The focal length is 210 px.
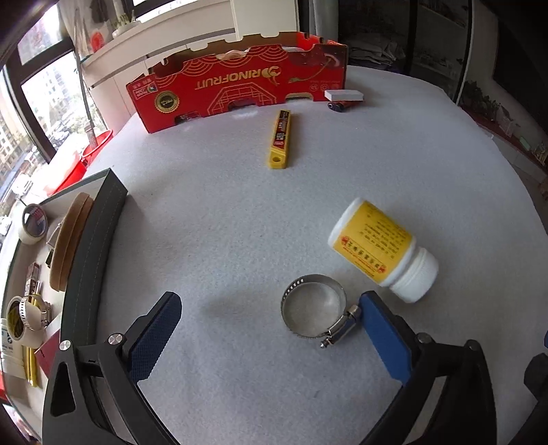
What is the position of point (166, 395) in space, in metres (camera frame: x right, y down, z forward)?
(-0.061, 0.097, 0.087)

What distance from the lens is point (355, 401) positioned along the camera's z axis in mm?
79

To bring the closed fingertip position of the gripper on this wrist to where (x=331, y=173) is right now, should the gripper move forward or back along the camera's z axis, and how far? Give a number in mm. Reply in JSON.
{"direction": "forward", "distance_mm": 35}

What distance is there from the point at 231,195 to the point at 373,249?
0.368ft

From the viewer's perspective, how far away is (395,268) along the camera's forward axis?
0.09 m

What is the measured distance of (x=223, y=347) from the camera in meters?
0.10

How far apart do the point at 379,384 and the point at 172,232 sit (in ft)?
0.56

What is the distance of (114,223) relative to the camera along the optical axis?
154 millimetres

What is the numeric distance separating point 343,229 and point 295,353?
70 millimetres

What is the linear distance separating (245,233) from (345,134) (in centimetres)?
15.2

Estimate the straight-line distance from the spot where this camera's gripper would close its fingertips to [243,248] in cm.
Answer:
3.0

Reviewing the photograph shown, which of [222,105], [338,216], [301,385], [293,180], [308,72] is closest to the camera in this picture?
[301,385]

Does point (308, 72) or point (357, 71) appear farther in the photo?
point (357, 71)

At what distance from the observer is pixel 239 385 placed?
92 millimetres

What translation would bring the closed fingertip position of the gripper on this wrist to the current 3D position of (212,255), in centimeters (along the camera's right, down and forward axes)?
(-3.7, -2.0, 0.4)

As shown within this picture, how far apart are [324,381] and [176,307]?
0.292 ft

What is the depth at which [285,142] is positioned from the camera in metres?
0.18

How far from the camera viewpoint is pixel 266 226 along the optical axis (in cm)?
14.3

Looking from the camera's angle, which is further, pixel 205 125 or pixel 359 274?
pixel 205 125

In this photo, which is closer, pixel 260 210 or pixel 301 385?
pixel 301 385

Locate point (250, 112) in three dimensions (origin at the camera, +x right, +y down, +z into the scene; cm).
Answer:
(-2.4, -15.5, 23.7)

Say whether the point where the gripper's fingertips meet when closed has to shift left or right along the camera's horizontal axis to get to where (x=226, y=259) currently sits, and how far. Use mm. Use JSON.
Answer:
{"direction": "left", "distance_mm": 27}

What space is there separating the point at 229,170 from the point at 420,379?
0.19 m

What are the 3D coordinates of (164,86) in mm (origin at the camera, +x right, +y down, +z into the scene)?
(-130, -184, 190)

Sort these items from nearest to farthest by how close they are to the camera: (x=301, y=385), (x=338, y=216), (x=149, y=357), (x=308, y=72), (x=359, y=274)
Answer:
(x=149, y=357) < (x=301, y=385) < (x=359, y=274) < (x=338, y=216) < (x=308, y=72)

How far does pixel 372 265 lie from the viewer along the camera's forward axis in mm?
91

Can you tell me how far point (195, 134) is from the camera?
8.76 inches
